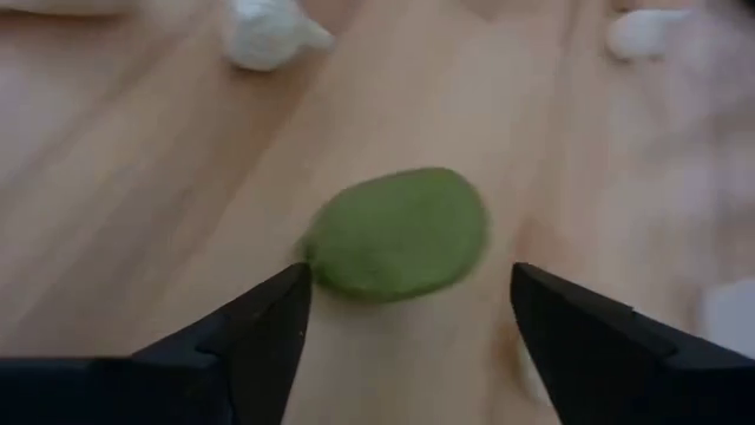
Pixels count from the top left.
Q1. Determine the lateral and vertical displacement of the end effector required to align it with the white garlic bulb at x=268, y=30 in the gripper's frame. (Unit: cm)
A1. Shift 4.9 cm left and 7.1 cm up.

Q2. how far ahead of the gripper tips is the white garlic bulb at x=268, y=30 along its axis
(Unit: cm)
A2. The white garlic bulb at x=268, y=30: 4.8 cm.

